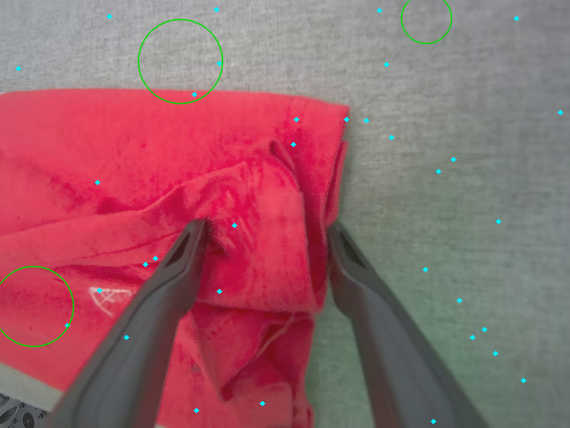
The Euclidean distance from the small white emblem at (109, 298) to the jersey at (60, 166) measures 61 millimetres.
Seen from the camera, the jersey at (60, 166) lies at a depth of 118 millimetres.
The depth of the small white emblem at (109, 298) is 115 millimetres.
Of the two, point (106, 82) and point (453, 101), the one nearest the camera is point (453, 101).
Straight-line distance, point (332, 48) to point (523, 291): 94 millimetres.
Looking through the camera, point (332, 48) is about 95 millimetres away.
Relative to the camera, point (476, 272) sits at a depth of 91 millimetres.
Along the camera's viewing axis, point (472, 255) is 91 millimetres out.
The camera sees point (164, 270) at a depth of 80 millimetres.
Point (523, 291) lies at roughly 89 millimetres from the camera.
